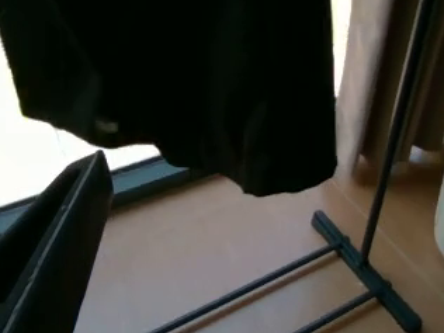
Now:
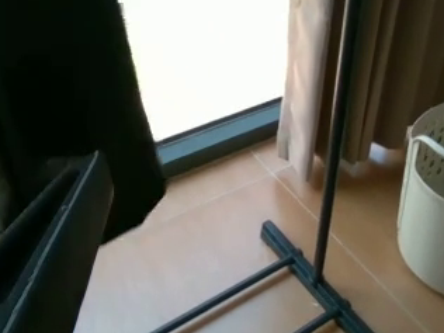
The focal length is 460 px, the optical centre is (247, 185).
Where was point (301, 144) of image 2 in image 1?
[350, 144]
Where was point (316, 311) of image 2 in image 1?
[360, 290]
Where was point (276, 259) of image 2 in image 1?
[325, 244]
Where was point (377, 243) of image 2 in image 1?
[414, 235]
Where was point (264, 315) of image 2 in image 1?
[315, 291]
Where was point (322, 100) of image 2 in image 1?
[371, 105]
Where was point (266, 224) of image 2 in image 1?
[317, 213]
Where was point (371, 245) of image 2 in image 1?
[409, 236]
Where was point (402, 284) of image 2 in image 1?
[437, 272]
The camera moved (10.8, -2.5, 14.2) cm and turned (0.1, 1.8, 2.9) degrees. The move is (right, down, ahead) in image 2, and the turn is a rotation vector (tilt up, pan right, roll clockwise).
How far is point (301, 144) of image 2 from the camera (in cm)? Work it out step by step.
Match in image 1: (350, 144)
Lens distortion: small
With the camera's turn undone = (350, 144) rotated by (-0.1, -1.8, -2.9) degrees = (333, 140)
Shift in x = 333 - 301 = 32 px
Pixels from centre = 333 - 247 = 86 px
Depth = (focal length * move right - pixels from centre * move ahead) / shift = (460 * 10.8 - 86 * 14.2) / 32 = (4968 - 1221.2) / 32 = 3746.8 / 32 = 117.1 cm
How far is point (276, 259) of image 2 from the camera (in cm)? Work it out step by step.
Match in image 1: (325, 244)
Lens distortion: small
With the camera's turn undone = (325, 244) rotated by (-0.1, -1.8, -2.9) degrees = (313, 241)
Shift in x = 313 - 276 = 37 px
Pixels from centre = 313 - 247 = 66 px
Depth = (focal length * move right - pixels from centre * move ahead) / shift = (460 * 10.8 - 66 * 14.2) / 37 = (4968 - 937.2) / 37 = 4030.8 / 37 = 108.9 cm
